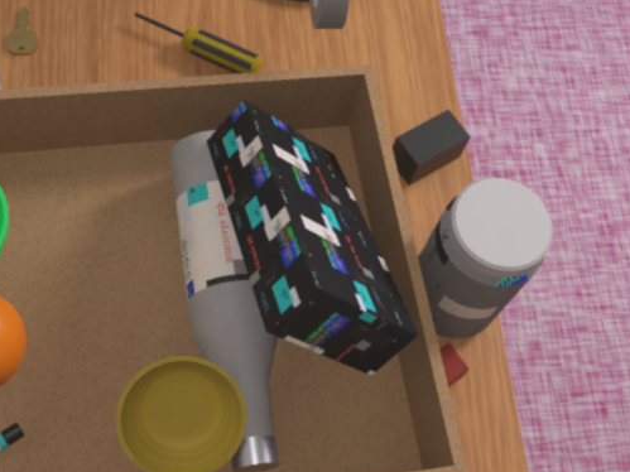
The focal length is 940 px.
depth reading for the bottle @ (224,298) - 61.0cm
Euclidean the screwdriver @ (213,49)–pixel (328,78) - 11.3cm
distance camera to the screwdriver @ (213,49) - 74.1cm
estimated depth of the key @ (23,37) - 74.2cm
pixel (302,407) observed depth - 64.7cm
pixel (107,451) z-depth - 61.7cm
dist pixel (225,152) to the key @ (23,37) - 22.8cm
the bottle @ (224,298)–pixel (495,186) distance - 18.8cm
